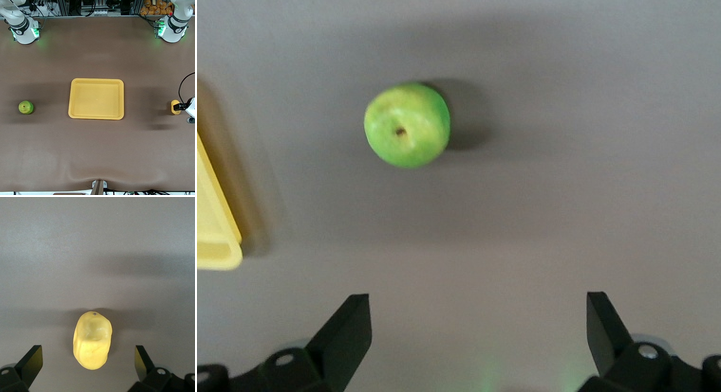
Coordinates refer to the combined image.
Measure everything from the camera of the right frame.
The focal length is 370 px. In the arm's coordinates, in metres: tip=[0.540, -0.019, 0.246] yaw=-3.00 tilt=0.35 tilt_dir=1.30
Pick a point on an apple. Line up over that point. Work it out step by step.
Apple: pixel (407, 124)
Spot straight below the gripper: (523, 124)
Error right in the picture: about -0.100 m
Error up in the picture: about 0.018 m
Picture right, in the arm's axes = (cos(yaw), sin(yaw)) = (cos(-3.00), sin(-3.00)) = (-0.990, -0.141)
Picture up, in the arm's axes = (-sin(yaw), cos(yaw)) = (0.141, -0.990)
Move = error right * picture right + error up * picture up = -0.100 * (-0.990, -0.141) + 0.018 * (0.141, -0.990) = (0.102, -0.004) m
New position = tip + move = (0.540, -0.019) + (0.102, -0.004) = (0.642, -0.023) m
Distance to move = sqrt(0.102^2 + (-0.004)^2) = 0.102 m
Already lined up (within 0.02 m)? 0.102 >= 0.02, so no
